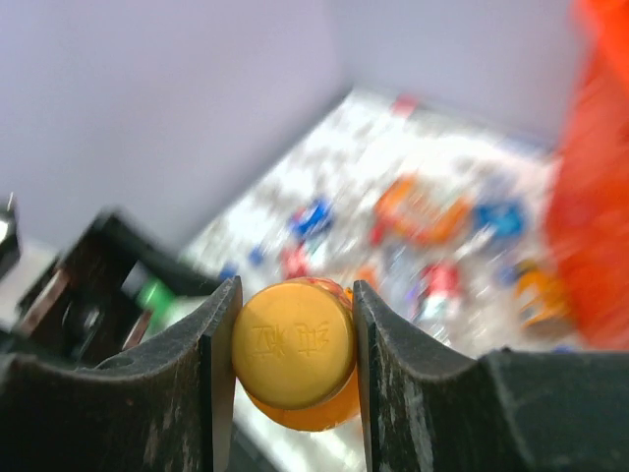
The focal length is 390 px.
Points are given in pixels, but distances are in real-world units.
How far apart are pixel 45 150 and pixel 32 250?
41.4 cm

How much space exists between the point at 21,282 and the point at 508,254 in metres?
0.636

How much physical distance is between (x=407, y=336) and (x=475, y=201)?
0.680 meters

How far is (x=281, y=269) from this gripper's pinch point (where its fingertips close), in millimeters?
604

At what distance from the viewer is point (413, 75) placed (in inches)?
32.21

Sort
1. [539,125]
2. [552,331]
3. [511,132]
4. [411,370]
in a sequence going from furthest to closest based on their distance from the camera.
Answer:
[511,132] > [539,125] > [552,331] > [411,370]

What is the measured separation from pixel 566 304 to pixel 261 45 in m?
0.736

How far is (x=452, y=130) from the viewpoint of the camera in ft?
2.797

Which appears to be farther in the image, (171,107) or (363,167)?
(363,167)

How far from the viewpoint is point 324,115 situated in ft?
3.406

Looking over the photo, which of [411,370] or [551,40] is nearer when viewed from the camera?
[411,370]

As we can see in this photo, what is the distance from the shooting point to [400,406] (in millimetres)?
72

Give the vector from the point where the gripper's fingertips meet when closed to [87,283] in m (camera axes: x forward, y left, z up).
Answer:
(0.145, 0.171, -0.015)

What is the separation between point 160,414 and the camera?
67 mm

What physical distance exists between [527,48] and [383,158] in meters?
0.332

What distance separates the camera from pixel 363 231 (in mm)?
756

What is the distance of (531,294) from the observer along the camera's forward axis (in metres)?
0.557

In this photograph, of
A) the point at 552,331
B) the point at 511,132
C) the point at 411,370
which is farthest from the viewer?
the point at 511,132

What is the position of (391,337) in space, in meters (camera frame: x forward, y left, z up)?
(0.089, -0.017, -0.023)

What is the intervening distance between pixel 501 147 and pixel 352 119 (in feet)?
1.171

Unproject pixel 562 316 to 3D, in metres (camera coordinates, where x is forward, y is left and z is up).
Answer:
(0.530, -0.341, -0.107)

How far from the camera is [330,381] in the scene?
111 mm

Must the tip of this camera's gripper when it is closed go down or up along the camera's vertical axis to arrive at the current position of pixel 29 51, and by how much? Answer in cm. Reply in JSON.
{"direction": "up", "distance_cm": 28.0}

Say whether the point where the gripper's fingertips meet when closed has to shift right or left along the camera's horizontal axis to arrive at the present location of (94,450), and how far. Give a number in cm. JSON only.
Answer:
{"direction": "left", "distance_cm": 2.6}

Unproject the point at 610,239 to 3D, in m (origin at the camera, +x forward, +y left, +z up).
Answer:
(0.373, -0.287, -0.001)

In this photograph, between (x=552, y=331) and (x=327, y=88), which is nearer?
(x=552, y=331)

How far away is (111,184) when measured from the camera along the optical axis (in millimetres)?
695
